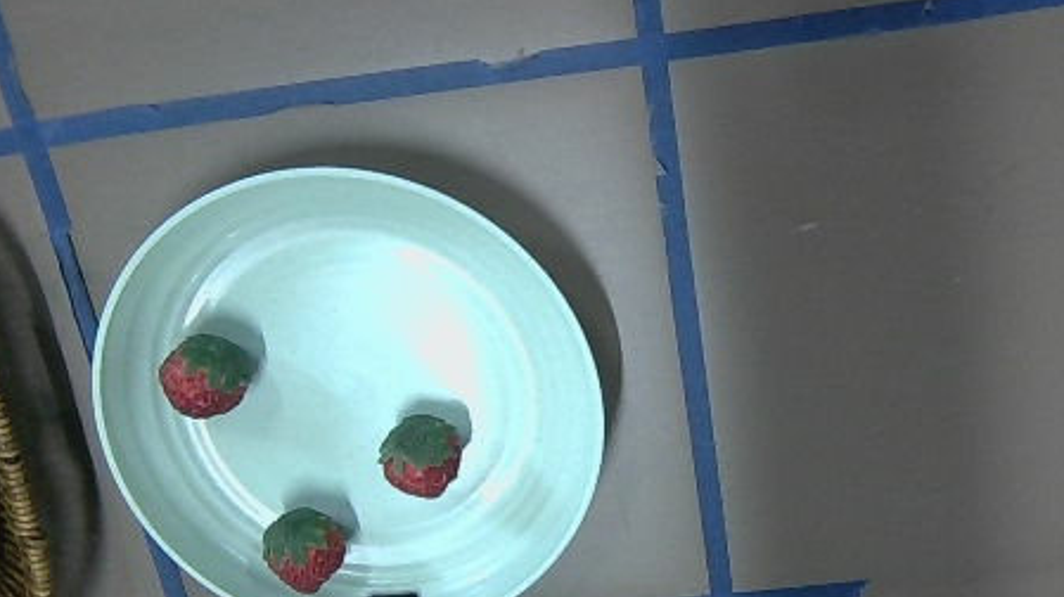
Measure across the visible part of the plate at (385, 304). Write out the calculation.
Physical span ≈ 19.5 cm
Edges: (95, 401), (600, 401)
Span in the image = 600 − 95 = 505 px
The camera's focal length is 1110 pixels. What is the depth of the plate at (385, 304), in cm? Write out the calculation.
Distance from the camera = focal length × physical span ÷ span in the image = 1110 × 19.5 ÷ 505 = 42.9 cm
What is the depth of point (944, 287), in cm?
43.1
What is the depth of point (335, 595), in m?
0.465
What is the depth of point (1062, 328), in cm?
43.6
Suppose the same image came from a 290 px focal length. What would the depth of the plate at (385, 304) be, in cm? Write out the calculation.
Distance from the camera = focal length × physical span ÷ span in the image = 290 × 19.5 ÷ 505 = 11.2 cm
